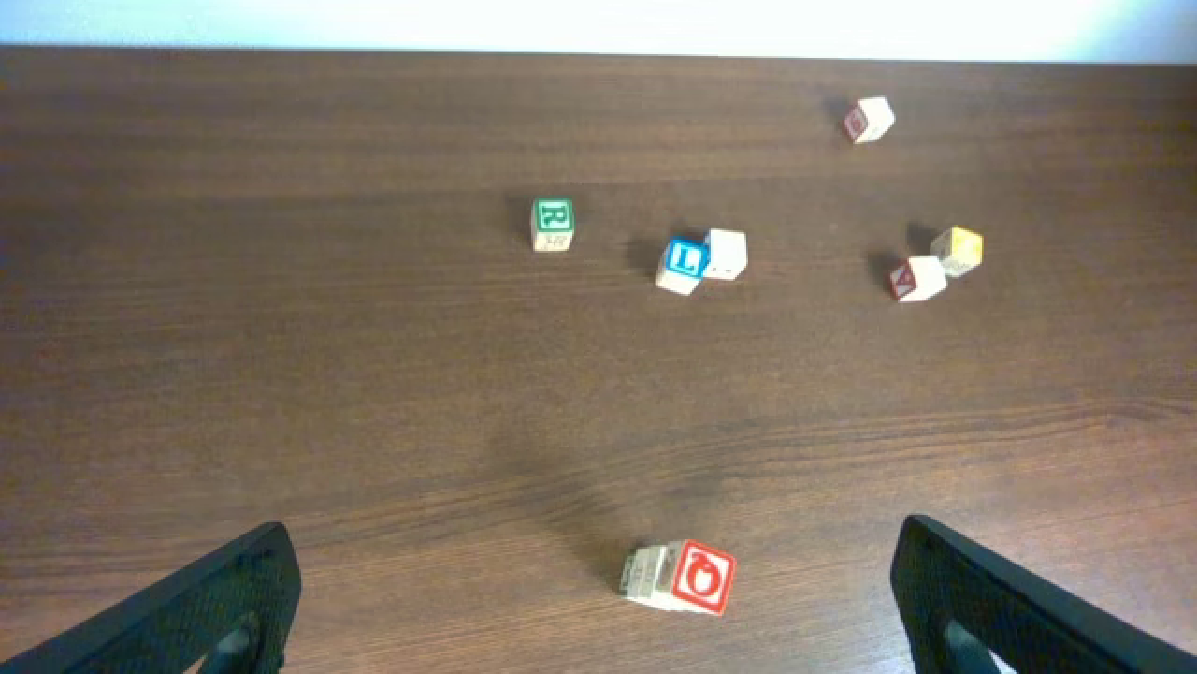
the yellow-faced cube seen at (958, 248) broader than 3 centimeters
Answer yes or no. Yes
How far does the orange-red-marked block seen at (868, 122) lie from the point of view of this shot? The orange-red-marked block seen at (868, 122) sits about 588 millimeters away.
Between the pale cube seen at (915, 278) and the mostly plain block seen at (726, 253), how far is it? Best guess: 175 millimeters.
